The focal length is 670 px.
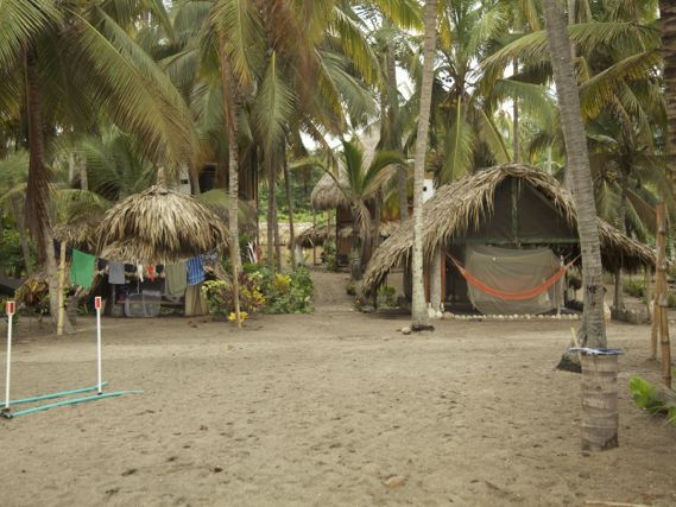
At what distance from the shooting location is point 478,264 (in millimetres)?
14282

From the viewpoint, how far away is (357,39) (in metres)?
13.3

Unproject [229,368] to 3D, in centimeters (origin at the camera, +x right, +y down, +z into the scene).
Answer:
(-128, 137, 798)

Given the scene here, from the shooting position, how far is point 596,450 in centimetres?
437

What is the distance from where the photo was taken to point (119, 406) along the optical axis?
605cm

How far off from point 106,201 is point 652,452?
14.9 m

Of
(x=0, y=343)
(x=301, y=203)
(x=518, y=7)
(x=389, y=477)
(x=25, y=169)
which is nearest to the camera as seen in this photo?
(x=389, y=477)

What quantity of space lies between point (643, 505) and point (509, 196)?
11673 mm

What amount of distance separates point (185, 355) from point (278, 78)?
7.62 metres

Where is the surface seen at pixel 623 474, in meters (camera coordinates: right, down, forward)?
(1.66, 1.29, 3.94)

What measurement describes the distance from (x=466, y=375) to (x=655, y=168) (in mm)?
10927

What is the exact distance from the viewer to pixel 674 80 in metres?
4.06

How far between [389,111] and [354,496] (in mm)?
16073

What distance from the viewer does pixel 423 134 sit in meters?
11.4

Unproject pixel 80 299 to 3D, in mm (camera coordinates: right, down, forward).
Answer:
(-5964, 1072, 15554)

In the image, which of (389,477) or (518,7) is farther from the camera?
(518,7)

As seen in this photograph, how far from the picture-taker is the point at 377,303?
16821mm

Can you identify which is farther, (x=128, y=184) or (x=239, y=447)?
(x=128, y=184)

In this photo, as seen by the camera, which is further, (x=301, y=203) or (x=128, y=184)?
(x=301, y=203)

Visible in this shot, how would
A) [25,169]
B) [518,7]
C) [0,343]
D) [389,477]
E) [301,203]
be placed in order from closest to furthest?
1. [389,477]
2. [0,343]
3. [25,169]
4. [518,7]
5. [301,203]

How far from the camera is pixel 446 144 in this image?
1654cm

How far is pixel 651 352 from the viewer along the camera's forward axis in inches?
311

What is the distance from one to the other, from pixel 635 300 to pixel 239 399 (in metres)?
17.6
